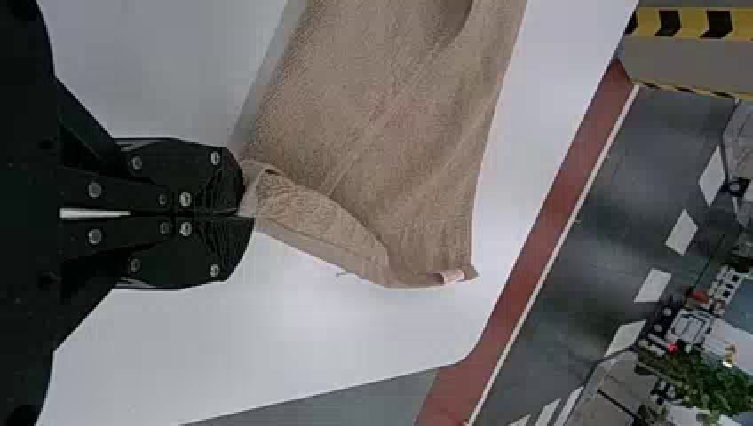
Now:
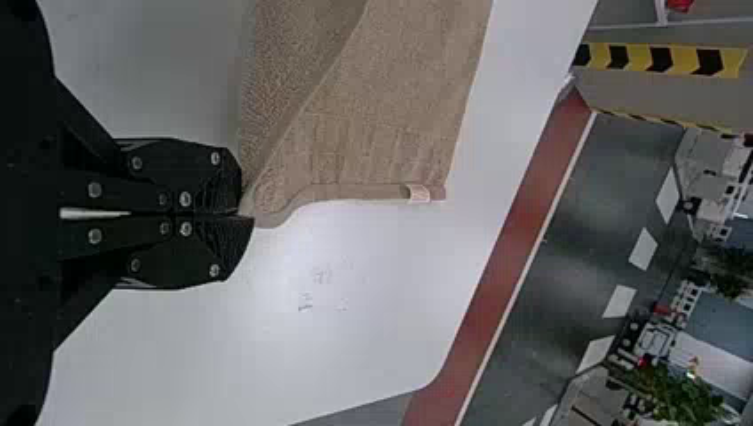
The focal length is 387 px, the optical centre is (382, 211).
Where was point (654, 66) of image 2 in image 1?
[710, 32]
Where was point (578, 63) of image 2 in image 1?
[625, 32]
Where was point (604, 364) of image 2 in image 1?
[634, 349]
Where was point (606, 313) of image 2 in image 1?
[638, 298]
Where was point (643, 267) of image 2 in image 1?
[681, 251]
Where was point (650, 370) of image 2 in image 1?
[683, 356]
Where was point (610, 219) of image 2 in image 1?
[647, 200]
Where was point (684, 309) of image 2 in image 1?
[723, 296]
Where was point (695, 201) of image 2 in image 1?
[743, 182]
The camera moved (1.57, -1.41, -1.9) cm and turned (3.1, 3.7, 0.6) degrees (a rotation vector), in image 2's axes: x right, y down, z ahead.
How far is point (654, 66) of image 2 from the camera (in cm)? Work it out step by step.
Same point in image 1: (710, 32)
Lens distortion: small
With the camera's turn undone = (710, 32) rotated by (-3.1, -3.7, -0.6) degrees = (661, 62)
Shift in x = 661 - 654 = 7 px, too small to triangulate
Depth ≈ 187.7 cm
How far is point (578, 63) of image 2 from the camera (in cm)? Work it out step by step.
Same point in image 1: (625, 32)
Lens distortion: small
With the camera's turn undone = (625, 32) rotated by (-3.1, -3.7, -0.6) degrees = (585, 61)
Shift in x = 585 - 578 = 7 px, too small to triangulate
Depth ≈ 213.9 cm
